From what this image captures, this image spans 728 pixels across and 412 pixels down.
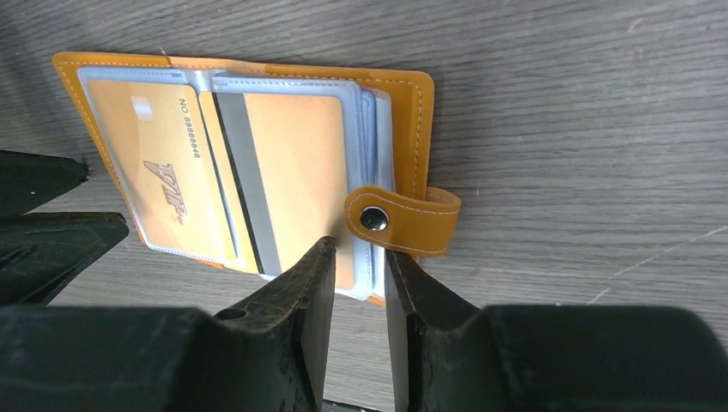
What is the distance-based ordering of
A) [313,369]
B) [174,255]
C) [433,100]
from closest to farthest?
1. [313,369]
2. [433,100]
3. [174,255]

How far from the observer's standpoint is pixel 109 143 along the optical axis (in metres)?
0.167

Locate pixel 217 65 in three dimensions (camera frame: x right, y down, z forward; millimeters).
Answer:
(-55, -52, 137)

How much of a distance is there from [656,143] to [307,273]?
0.107m

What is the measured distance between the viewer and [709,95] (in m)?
0.097

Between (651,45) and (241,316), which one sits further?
(651,45)

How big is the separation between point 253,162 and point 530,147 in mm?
98

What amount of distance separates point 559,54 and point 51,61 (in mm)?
194

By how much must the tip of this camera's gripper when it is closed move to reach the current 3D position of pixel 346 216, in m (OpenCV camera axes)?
(-0.004, -0.014, -0.019)

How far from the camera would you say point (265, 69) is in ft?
0.414

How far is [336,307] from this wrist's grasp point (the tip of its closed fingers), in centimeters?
5.4

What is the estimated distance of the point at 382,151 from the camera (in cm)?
12.4

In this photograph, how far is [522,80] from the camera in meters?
0.109

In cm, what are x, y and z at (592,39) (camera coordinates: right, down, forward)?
(6.1, -4.5, 9.9)

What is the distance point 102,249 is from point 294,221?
0.095m

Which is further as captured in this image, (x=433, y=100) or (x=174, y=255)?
(x=174, y=255)

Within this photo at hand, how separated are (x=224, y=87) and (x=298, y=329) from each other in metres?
0.092

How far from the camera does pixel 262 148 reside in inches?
5.37

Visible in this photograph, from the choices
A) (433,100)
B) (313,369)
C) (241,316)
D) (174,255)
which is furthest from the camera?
(174,255)

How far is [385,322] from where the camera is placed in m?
0.183

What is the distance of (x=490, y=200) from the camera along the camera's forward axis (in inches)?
5.19

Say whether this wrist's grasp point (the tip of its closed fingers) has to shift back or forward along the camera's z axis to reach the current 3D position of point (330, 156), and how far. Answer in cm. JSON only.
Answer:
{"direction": "back", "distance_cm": 2.0}

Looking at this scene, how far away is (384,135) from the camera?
4.75 inches

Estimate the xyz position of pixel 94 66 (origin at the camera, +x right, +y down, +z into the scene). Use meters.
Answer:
(-0.110, -0.057, 0.148)

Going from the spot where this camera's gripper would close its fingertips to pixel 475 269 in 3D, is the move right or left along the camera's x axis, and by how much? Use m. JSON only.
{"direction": "right", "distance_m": 0.047}

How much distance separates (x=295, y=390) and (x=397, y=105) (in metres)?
0.086

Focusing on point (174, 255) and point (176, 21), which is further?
point (174, 255)
